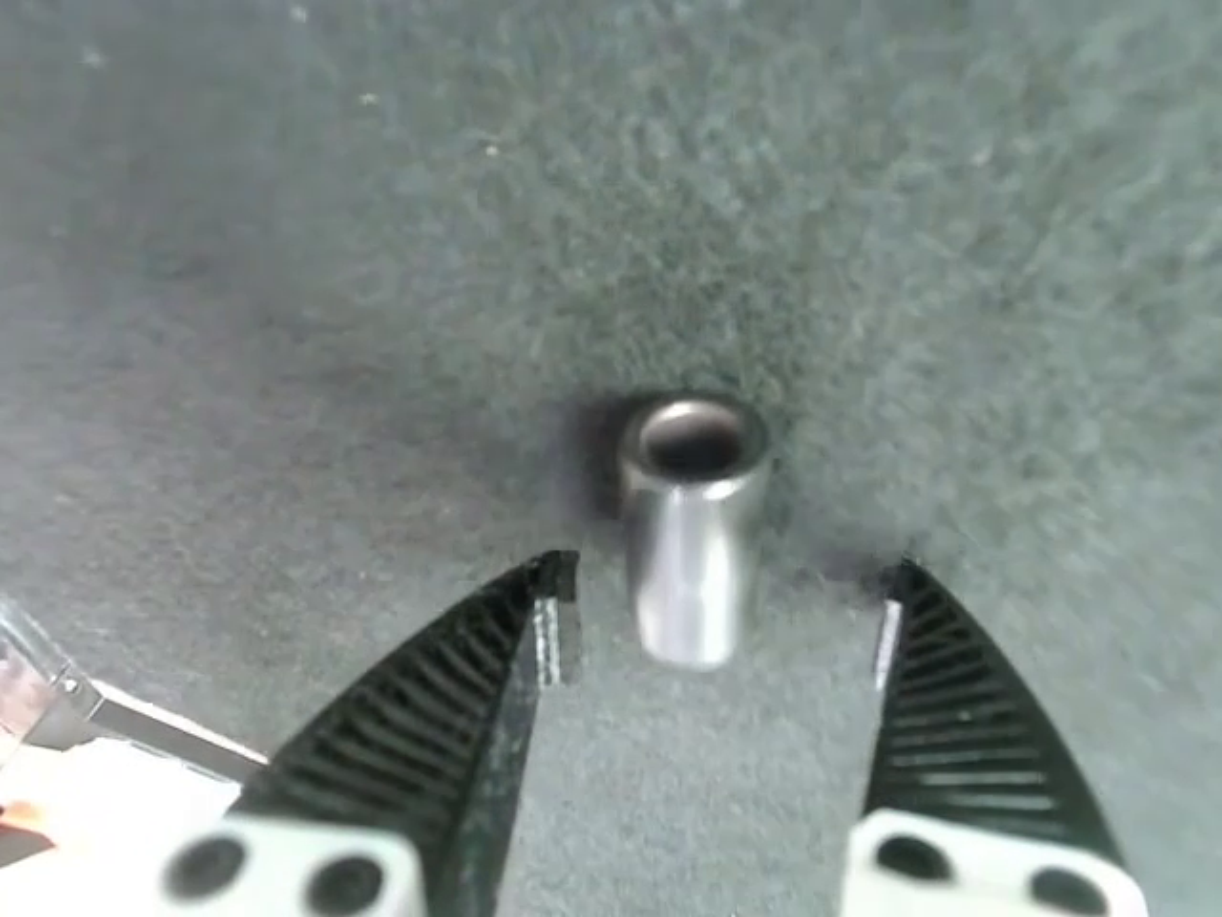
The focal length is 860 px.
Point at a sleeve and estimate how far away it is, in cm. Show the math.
Position in the image: (692, 526)
Edges: (625, 532), (753, 532)
Size in pixels = 753 - 625 = 128 px
Actual size: about 1.8 cm
Distance from the camera = focal length * actual size / size in pixels = 860 * 1.8 / 128 = 12.1 cm
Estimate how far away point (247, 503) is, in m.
0.152
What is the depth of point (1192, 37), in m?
0.084
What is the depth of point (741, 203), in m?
0.103
